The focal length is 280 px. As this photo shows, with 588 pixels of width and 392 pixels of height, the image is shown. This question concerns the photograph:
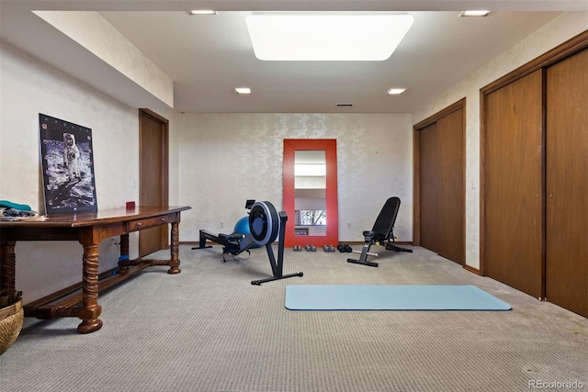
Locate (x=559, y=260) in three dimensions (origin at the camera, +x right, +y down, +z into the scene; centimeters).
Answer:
(235, 57, 247)

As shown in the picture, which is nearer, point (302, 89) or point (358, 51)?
point (358, 51)

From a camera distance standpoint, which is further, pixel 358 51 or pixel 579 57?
pixel 358 51

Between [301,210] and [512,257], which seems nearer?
[512,257]

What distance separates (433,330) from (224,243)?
120 inches

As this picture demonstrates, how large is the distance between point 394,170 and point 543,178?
2.91 m

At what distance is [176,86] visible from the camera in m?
4.00

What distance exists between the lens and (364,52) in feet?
10.0

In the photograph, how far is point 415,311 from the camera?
7.72ft

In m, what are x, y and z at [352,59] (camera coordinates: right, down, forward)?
(0.65, -1.52, 3.10)

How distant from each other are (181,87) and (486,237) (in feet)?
14.8

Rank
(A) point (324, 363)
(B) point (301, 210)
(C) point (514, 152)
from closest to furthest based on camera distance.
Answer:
1. (A) point (324, 363)
2. (C) point (514, 152)
3. (B) point (301, 210)

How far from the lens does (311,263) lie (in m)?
4.04

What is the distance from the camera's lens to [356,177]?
5.47m

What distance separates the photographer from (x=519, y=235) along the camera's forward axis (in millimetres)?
2887

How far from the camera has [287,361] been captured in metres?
1.67

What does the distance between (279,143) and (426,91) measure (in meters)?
2.65

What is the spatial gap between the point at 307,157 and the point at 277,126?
0.85m

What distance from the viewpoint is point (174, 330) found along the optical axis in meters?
2.04

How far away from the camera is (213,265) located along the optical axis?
3.89 meters

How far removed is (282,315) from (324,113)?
4125 mm

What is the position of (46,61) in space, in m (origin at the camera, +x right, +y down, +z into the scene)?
(-2.22, -1.20, 2.50)

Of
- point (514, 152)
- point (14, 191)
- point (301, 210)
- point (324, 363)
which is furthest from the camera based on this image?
point (301, 210)
